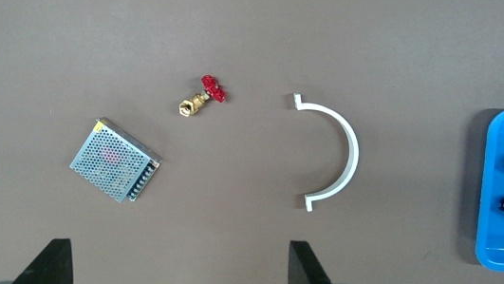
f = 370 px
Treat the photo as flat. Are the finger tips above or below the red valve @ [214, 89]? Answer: Below
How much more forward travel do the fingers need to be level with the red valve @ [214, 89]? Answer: About 43.4 centimeters
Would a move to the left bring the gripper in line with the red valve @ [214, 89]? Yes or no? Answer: No
